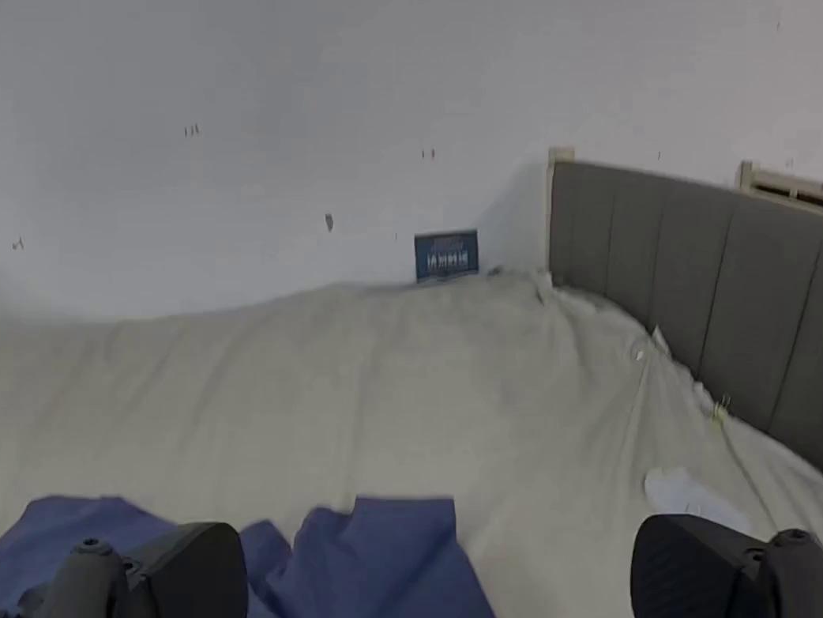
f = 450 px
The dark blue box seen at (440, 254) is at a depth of 1.231 m.
